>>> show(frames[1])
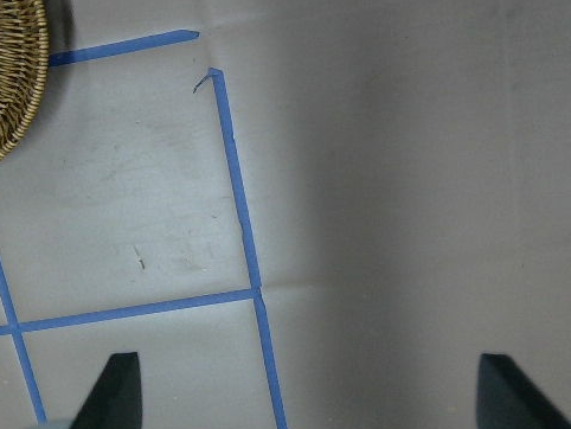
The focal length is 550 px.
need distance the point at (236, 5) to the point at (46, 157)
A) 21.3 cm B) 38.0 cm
A
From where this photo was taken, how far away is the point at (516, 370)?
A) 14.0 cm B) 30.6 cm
A
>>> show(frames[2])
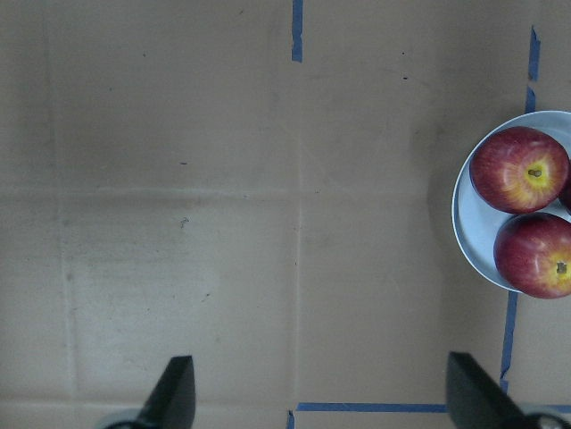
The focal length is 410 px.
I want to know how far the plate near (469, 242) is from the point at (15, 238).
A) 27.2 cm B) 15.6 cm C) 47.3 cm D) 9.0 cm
C
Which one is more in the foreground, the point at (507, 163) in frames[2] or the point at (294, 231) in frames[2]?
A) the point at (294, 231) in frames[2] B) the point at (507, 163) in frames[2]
B
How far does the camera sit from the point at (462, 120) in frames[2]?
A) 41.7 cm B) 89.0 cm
A
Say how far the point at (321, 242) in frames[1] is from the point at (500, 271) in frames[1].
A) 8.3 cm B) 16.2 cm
B
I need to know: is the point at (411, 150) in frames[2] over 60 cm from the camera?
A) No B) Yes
A
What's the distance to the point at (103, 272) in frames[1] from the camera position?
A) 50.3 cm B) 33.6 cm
A
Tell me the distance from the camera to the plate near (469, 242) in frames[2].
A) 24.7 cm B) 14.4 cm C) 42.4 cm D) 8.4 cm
C
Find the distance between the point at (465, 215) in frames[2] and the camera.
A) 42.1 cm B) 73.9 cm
A
